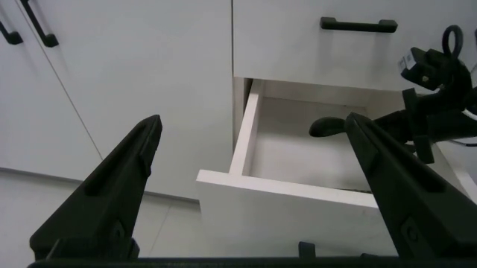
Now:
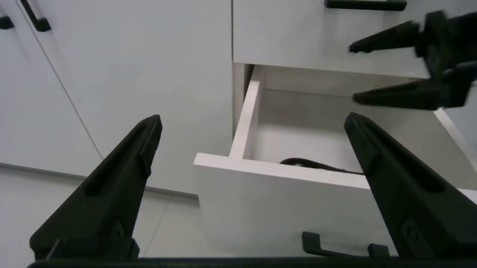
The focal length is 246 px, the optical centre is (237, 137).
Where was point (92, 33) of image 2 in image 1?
[98, 48]
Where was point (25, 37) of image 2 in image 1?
[33, 50]
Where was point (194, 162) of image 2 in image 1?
[197, 179]
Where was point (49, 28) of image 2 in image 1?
[57, 43]
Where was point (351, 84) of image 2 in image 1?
[347, 93]
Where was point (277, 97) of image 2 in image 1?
[276, 106]
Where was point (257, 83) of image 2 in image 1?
[256, 95]
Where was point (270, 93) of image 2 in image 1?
[269, 101]
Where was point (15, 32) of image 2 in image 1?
[23, 46]
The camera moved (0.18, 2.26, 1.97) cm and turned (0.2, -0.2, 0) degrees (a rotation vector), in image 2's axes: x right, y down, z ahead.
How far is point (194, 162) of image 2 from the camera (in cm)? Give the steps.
Same point in image 1: (197, 179)
Lens distortion: small
Corrected for the turn = (197, 179) rotated by (-0.2, 0.2, 0) degrees = (198, 180)
Shift in y = 180 - 162 = 18 px
Pixels from centre = 180 - 137 = 43 px
Depth = (focal length * move down - pixels from centre * move ahead) / shift = (246 * 2.26 - 43 * 1.97) / 18 = (555.96 - 84.71) / 18 = 471.25 / 18 = 26.2 cm
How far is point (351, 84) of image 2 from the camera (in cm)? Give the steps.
Same point in image 1: (347, 93)
Lens distortion: small
Corrected for the turn = (347, 93) rotated by (-0.2, 0.2, 0) degrees = (348, 94)
Shift in y = 94 - 84 = 10 px
Pixels from centre = 94 - 137 = -43 px
Depth = (focal length * move down - pixels from centre * move ahead) / shift = (246 * 2.26 - (-43) * 1.97) / 10 = (555.96 - (-84.71)) / 10 = 640.67 / 10 = 64.1 cm
